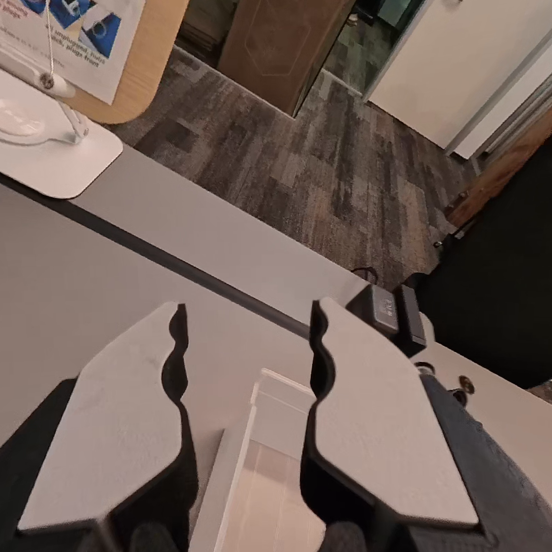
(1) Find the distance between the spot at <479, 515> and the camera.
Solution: 6 centimetres from the camera.
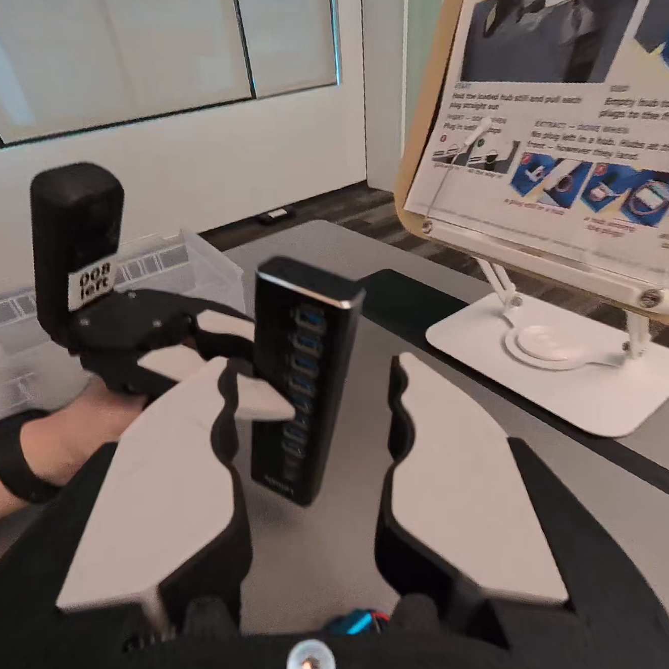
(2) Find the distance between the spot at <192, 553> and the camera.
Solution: 6 centimetres from the camera.
